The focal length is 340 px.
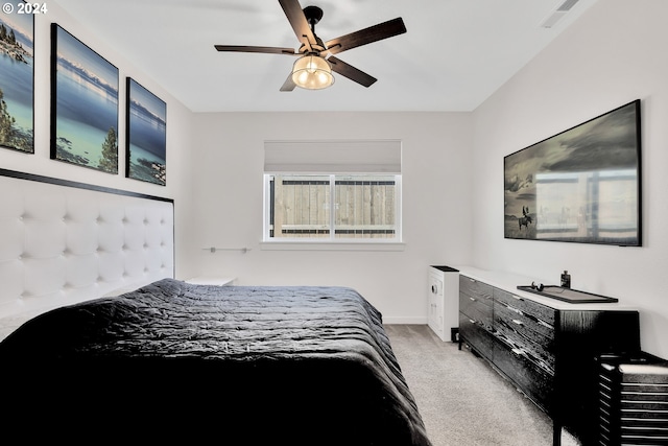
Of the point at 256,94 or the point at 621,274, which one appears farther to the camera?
the point at 256,94

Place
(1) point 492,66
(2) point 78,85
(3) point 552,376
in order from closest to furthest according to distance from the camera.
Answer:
(3) point 552,376
(2) point 78,85
(1) point 492,66

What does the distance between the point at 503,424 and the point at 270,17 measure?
299cm

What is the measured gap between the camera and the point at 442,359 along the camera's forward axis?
10.1 feet

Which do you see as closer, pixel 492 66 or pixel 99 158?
pixel 99 158

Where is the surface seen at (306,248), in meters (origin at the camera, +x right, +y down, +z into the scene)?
(-0.33, 0.30, 4.11)

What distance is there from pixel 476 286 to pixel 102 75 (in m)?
3.39

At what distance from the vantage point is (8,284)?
1.73 meters

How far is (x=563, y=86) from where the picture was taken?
2.46 m

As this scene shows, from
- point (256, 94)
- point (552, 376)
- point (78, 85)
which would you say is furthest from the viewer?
point (256, 94)

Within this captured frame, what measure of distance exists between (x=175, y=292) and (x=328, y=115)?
8.63 feet

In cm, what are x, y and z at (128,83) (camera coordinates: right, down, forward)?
(-169, -115, 282)

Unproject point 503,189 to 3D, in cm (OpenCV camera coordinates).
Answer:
(164, -32, 331)

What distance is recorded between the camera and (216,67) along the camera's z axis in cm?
299

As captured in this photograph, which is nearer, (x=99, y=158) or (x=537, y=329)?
(x=537, y=329)

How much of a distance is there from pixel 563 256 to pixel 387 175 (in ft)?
7.23

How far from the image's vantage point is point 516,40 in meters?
2.55

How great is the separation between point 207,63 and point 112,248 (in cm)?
169

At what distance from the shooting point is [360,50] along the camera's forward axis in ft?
8.84

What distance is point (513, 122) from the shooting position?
3166mm

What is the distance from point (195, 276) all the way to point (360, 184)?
2271mm

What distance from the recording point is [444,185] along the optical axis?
162 inches

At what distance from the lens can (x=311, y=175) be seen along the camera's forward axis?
166 inches
